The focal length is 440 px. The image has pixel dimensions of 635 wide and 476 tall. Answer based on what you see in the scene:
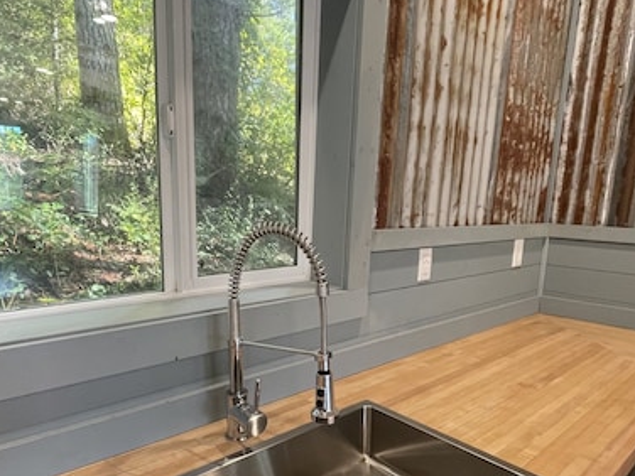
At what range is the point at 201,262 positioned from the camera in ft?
3.70

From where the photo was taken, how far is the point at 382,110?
1.32 metres

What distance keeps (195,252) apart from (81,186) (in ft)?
0.96

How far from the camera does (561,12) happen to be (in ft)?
6.55

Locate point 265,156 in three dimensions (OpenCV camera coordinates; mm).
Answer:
(-146, -218, 1253)

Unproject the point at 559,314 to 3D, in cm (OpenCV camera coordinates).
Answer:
(111, 37, 209)

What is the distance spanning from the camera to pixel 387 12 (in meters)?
1.26

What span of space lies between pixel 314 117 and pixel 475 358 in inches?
36.4

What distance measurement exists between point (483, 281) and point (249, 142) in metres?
1.10

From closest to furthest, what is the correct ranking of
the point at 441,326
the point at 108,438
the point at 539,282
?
1. the point at 108,438
2. the point at 441,326
3. the point at 539,282

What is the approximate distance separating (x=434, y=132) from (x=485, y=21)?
0.44 meters

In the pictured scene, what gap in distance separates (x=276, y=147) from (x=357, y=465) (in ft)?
2.83

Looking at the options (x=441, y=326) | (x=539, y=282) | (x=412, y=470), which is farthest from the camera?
(x=539, y=282)

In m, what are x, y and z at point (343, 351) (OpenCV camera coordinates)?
(0.07, 0.33, 1.25)

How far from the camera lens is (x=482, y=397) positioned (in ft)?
3.77

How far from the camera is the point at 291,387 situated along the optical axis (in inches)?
43.2

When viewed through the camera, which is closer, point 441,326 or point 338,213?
point 338,213

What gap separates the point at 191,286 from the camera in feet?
3.60

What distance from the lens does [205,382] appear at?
942mm

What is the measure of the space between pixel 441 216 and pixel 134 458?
1.20m

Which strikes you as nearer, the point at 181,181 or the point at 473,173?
the point at 181,181

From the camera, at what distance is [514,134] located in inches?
72.5

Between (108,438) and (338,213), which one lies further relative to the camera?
(338,213)
